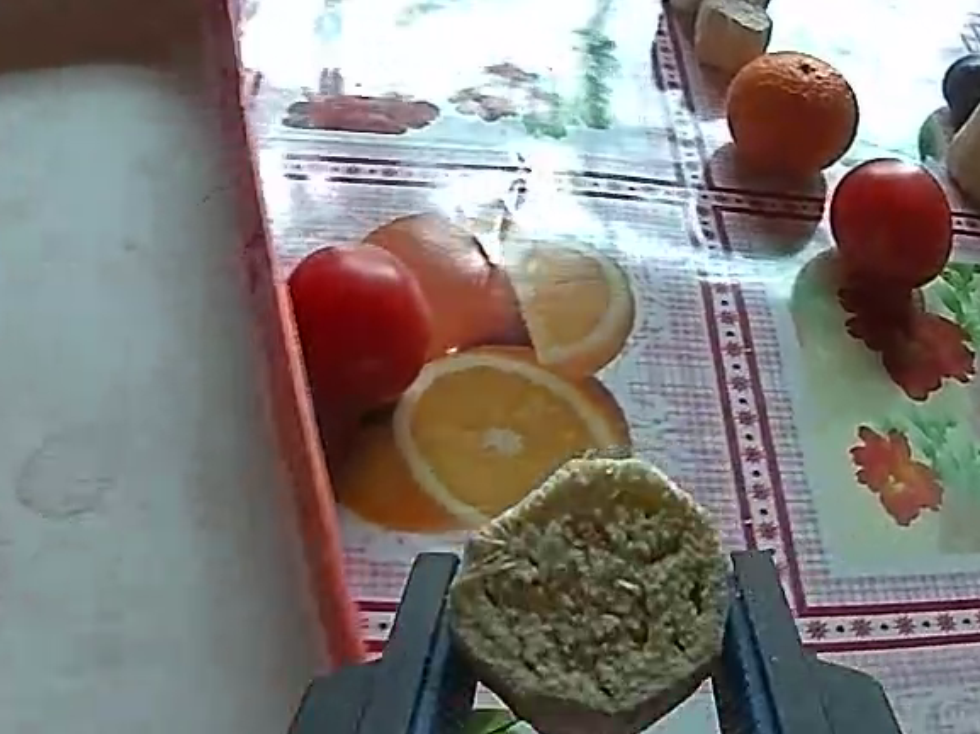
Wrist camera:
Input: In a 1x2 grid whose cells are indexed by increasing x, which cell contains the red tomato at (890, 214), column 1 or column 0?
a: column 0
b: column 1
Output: b
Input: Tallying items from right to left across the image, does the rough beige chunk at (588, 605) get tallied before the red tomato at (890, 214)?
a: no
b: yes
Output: a
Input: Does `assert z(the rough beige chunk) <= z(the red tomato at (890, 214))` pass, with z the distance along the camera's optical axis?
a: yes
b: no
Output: a
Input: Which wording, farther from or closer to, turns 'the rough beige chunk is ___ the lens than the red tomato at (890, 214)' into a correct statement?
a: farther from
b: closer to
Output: b
